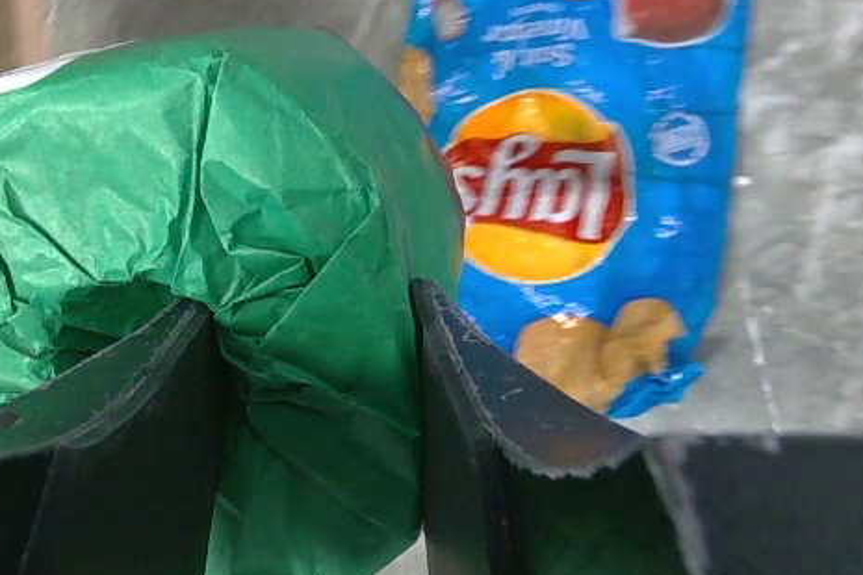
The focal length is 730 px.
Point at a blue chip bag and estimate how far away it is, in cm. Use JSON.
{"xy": [576, 39], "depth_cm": 35.8}
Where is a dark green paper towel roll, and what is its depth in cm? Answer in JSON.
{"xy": [242, 171], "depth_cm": 10.9}
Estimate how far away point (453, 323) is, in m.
0.11
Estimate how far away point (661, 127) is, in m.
0.34
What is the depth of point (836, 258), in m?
0.33
